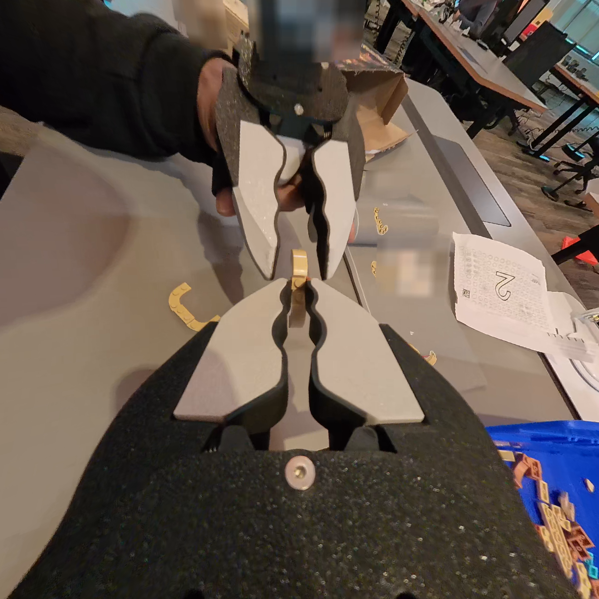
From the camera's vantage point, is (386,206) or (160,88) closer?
(160,88)

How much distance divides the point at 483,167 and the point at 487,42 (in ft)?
11.37

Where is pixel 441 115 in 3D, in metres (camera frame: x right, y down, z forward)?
(0.360, -0.468, 0.639)

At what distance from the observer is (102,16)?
8.01 inches

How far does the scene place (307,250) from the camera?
284 mm

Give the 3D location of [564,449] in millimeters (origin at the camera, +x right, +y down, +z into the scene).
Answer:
(250, 142, 237)

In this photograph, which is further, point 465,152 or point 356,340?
point 465,152

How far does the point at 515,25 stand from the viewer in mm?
2233

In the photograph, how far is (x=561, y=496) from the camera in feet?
0.75

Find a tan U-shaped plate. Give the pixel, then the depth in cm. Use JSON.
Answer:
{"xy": [182, 310], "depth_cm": 20.3}

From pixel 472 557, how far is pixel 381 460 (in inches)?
0.70

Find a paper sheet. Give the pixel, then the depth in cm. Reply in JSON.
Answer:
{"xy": [499, 285], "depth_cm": 35.0}

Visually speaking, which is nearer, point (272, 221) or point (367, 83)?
point (272, 221)

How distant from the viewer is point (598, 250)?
120.7 centimetres

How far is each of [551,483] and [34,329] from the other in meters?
0.45

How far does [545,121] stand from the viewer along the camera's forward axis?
4.43 metres

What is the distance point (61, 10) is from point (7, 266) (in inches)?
8.12

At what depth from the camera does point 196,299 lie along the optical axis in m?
0.22

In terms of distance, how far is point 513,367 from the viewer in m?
0.30

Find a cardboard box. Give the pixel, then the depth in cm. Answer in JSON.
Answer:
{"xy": [379, 97], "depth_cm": 49.6}
